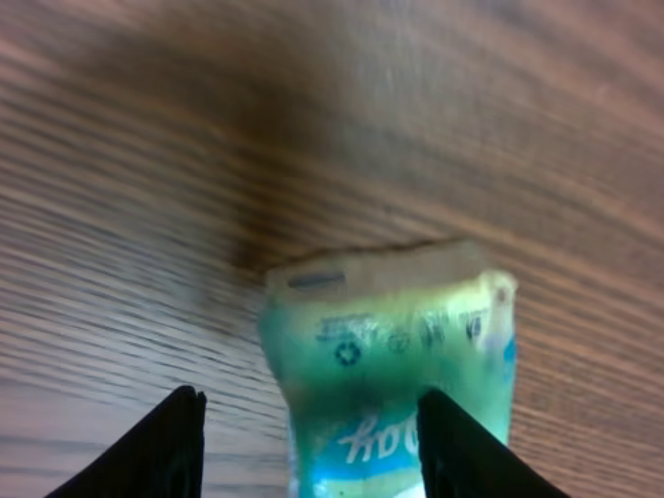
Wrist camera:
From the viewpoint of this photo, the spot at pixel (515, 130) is 4.2 in away.
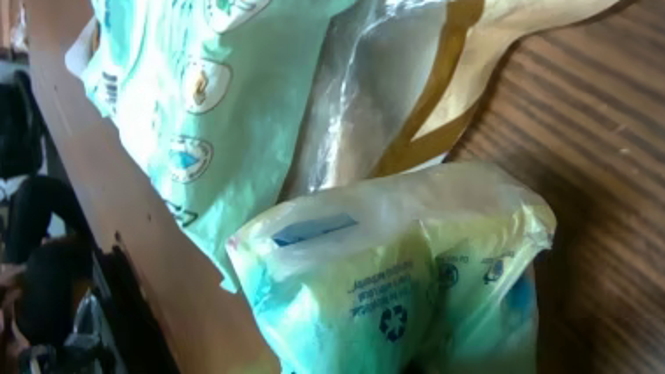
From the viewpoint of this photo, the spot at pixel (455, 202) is 3.6 in away.
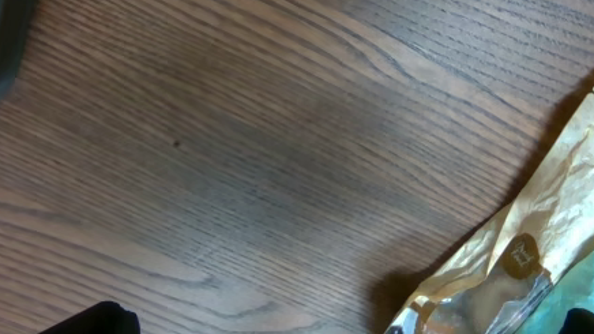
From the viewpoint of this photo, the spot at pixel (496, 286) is 8.4 in away.
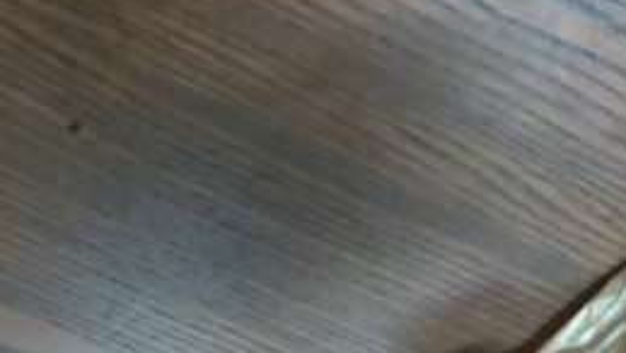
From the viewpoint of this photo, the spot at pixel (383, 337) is 9.9 in away.
